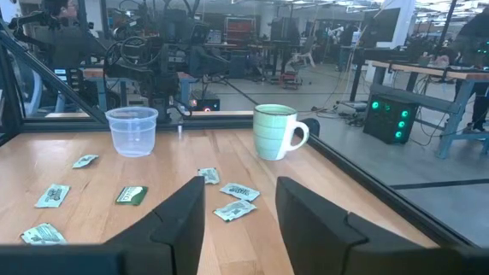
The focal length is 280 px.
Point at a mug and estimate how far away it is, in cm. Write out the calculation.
Position in the image: (274, 131)
Edge pixels: (253, 132), (309, 132)
Size in the image = 309 − 253 = 56 px
Physical size ≈ 11.3 cm
Distance = focal length × physical size / size in the image = 280 × 11.3 / 56 = 56.5 cm
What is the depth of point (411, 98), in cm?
322.2
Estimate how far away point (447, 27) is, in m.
2.925
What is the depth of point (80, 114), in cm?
79.4
